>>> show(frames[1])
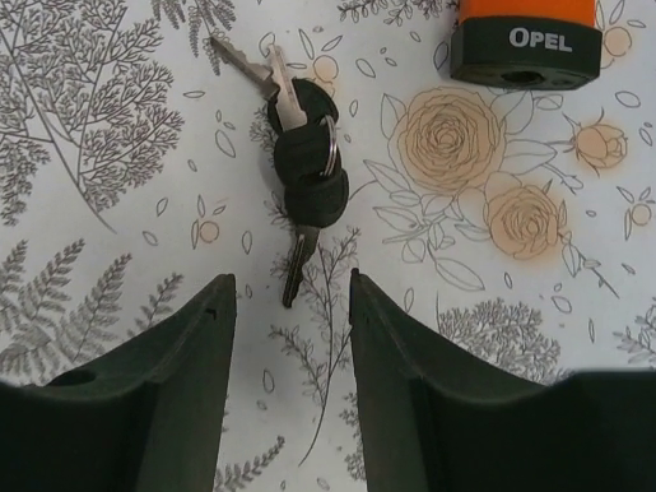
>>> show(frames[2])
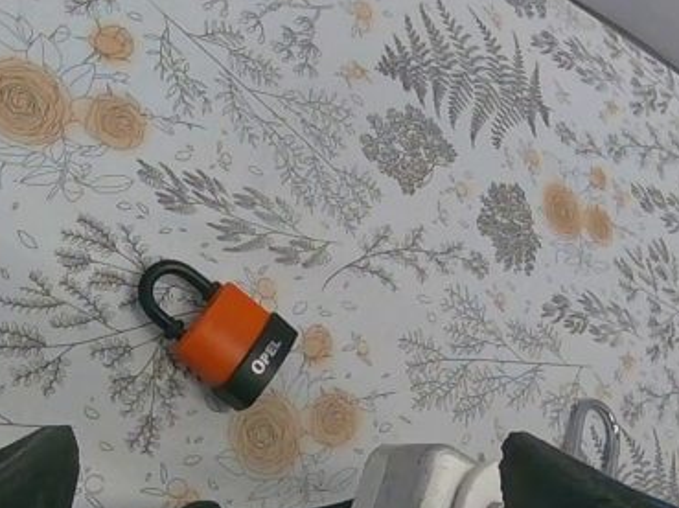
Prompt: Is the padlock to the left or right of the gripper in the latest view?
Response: Left.

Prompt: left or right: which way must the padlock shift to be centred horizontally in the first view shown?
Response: Left.

